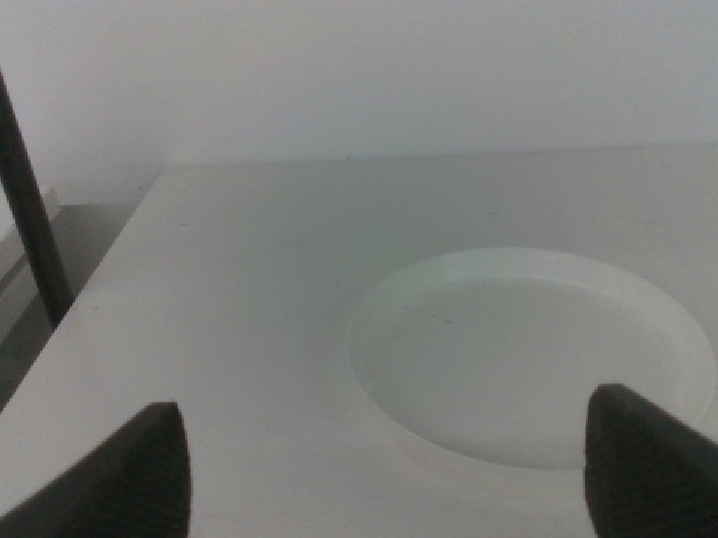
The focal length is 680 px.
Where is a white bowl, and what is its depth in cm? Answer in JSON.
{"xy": [531, 356], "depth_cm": 37.7}
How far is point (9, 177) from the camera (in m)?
0.394
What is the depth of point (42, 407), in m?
0.362
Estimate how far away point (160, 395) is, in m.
0.365
